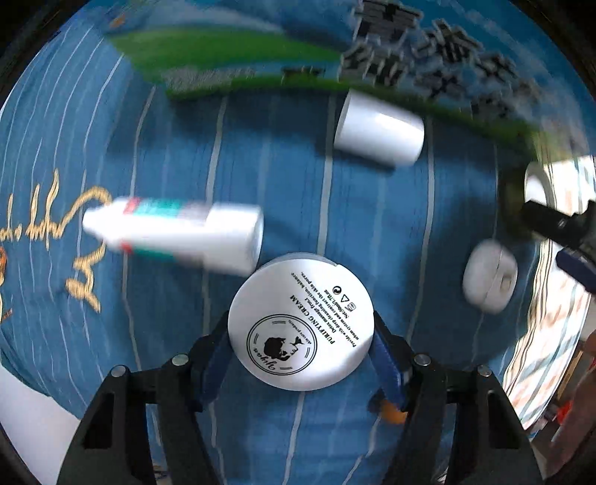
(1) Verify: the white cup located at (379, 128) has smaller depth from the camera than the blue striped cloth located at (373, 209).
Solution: Yep
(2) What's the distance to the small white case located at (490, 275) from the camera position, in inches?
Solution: 4.2 inches.
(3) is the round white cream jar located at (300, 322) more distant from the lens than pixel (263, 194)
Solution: Nope
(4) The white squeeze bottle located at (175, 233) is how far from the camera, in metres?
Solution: Its depth is about 0.094 metres.
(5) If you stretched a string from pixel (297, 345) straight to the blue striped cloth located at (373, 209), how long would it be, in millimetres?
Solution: That's roughly 80 millimetres.
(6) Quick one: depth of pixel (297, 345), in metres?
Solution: About 0.086 metres from the camera.
